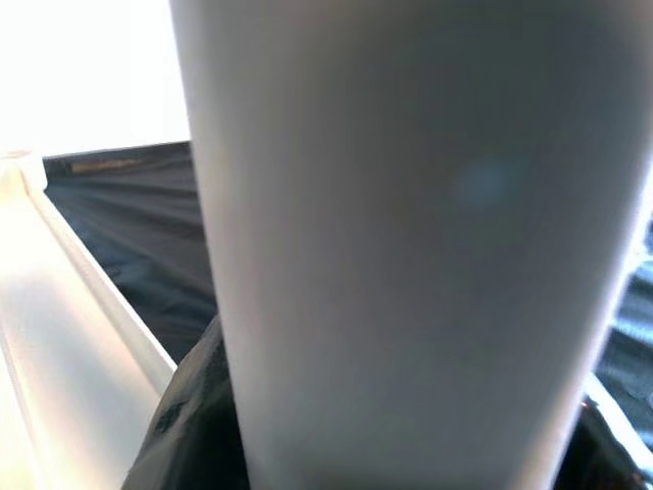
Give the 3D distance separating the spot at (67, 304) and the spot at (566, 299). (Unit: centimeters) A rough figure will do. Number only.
33

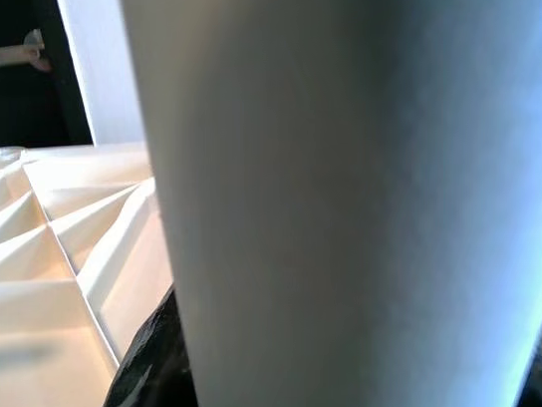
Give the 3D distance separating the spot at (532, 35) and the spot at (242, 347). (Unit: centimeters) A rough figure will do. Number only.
5

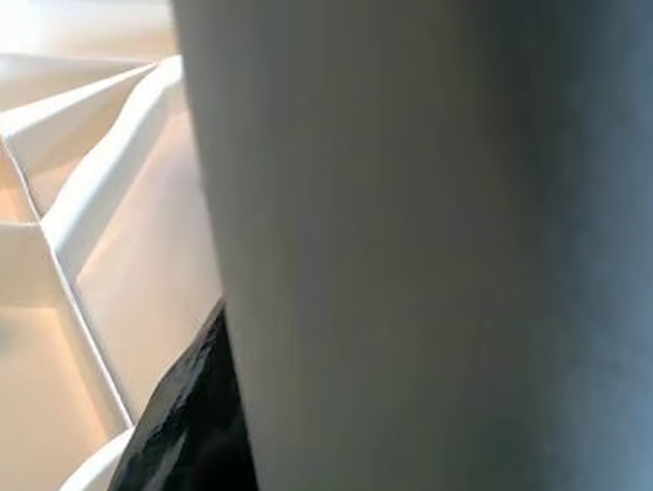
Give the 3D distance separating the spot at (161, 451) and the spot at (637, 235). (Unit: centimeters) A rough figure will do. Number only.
5

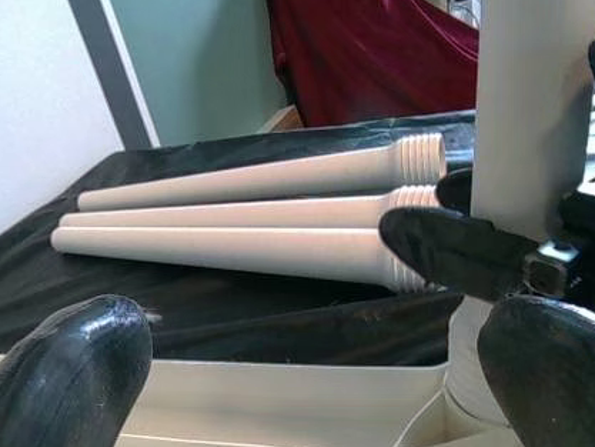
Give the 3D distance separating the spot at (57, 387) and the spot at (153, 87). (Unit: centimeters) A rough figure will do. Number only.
102

